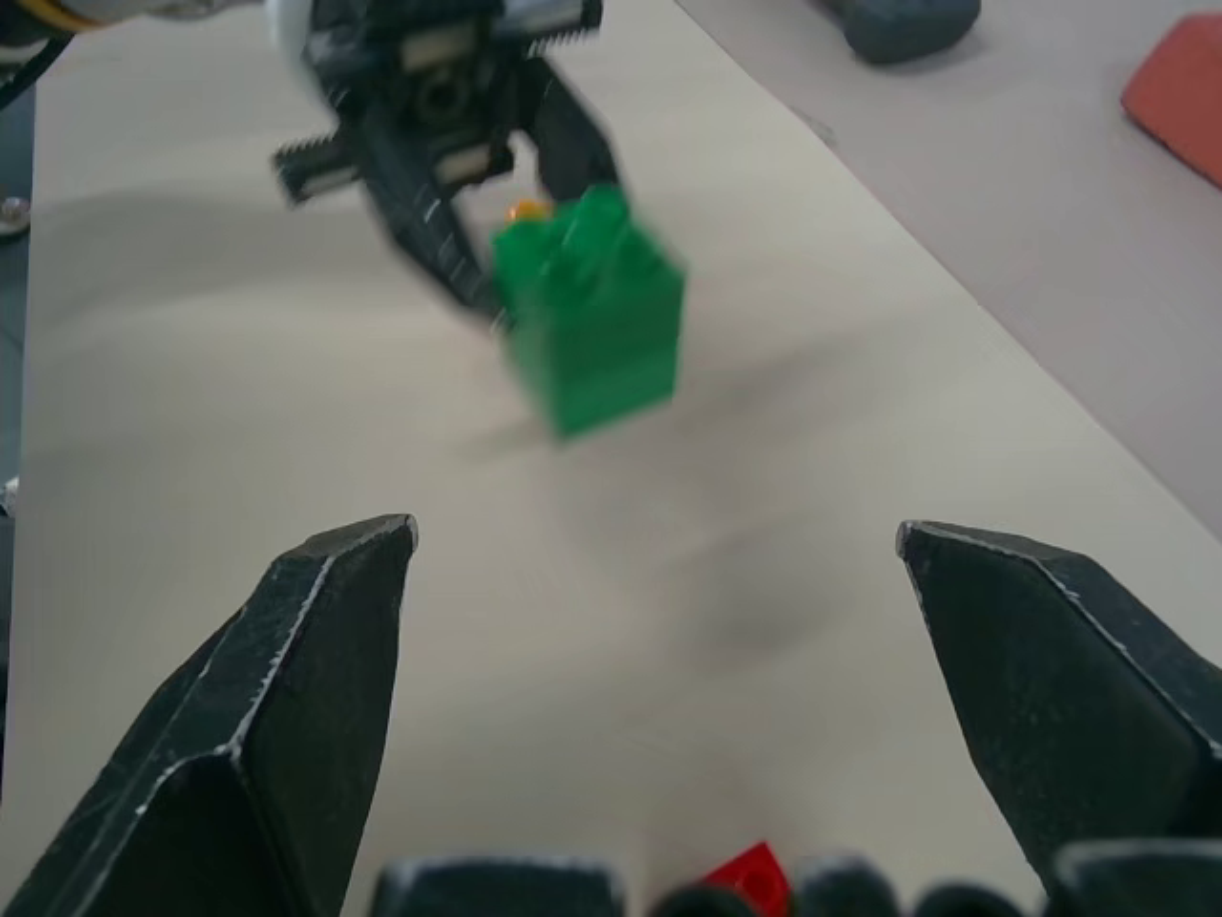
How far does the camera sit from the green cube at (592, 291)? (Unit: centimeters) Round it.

18 centimeters.

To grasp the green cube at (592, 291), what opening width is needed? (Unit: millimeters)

49 millimeters.

